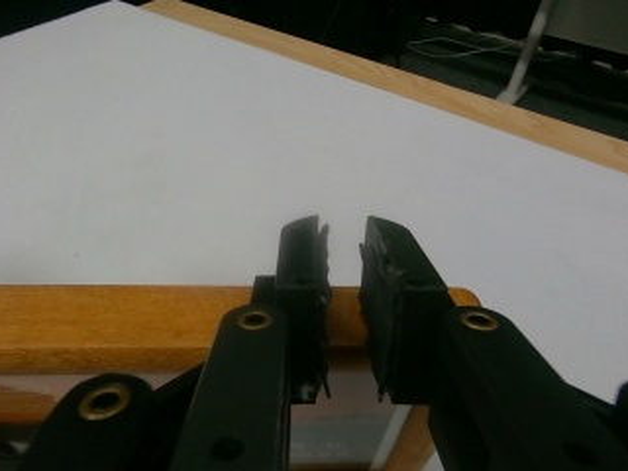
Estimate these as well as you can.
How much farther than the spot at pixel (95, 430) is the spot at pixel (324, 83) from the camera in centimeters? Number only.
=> 39.1
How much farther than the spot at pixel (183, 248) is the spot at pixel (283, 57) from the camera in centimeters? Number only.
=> 19.9
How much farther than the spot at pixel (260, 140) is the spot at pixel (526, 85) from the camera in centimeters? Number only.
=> 133.2
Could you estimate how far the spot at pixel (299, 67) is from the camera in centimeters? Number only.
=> 46.7
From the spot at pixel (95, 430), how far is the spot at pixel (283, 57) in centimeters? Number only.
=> 48.6
